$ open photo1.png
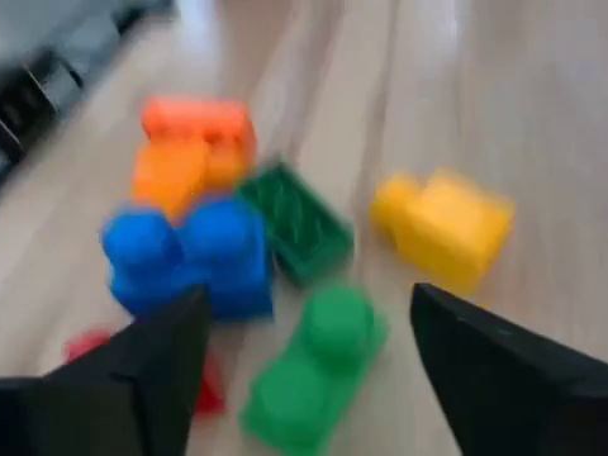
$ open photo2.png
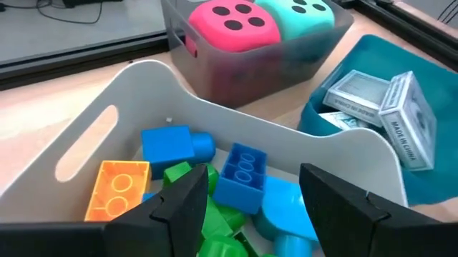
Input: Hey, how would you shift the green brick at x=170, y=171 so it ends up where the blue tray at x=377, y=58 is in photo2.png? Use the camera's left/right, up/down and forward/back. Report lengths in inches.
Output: 9.0 inches to the right, 4.8 inches up and 4.8 inches forward
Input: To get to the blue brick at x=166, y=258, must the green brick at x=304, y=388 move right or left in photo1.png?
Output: Left
